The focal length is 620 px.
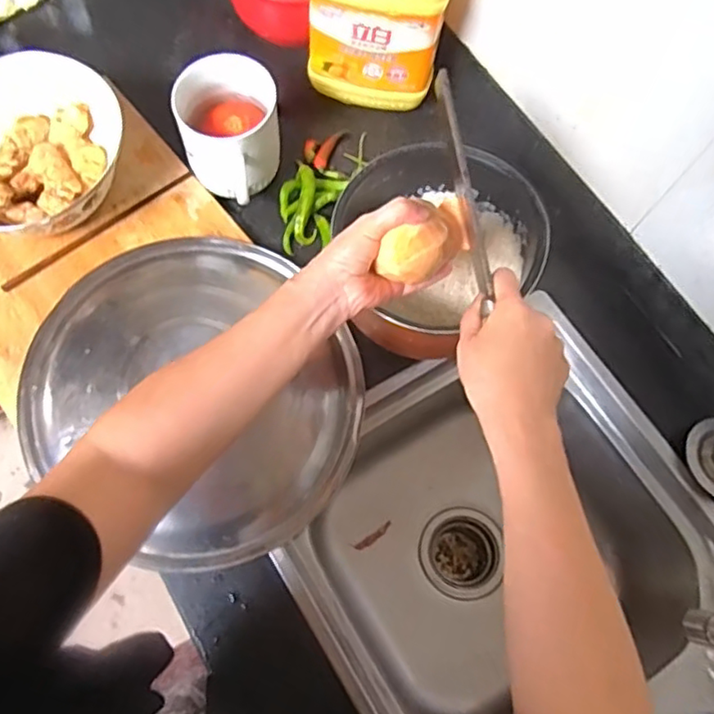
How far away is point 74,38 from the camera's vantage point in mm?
849

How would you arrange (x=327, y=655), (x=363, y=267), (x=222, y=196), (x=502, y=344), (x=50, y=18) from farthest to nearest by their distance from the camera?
(x=50, y=18)
(x=222, y=196)
(x=327, y=655)
(x=363, y=267)
(x=502, y=344)

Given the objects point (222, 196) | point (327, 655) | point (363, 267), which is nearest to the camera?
point (363, 267)

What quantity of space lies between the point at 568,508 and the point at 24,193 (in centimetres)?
63.3

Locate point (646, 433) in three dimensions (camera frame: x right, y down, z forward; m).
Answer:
(0.296, 0.079, 0.665)

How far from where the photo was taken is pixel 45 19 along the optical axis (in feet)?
2.661

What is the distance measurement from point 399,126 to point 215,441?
1.703 feet

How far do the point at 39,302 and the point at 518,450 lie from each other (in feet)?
1.706

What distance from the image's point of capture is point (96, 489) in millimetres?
347

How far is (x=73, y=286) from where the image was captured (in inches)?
25.50

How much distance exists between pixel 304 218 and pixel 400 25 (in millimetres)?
219

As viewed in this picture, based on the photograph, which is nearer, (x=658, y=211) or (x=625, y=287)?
(x=658, y=211)

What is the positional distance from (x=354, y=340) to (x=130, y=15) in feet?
1.977

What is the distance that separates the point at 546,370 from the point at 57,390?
1.481 feet

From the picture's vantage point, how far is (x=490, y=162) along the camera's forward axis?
624mm

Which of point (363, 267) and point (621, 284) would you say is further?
point (621, 284)

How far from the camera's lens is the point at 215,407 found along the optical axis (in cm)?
40.6

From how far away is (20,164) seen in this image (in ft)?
2.173

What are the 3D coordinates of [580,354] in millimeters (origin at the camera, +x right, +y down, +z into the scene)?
(233, -2, 674)

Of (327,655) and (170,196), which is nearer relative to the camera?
(327,655)

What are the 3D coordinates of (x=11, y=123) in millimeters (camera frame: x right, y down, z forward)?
(-394, -266, 677)

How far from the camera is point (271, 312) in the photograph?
451 millimetres

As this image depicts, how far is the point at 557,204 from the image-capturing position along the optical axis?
0.735 m
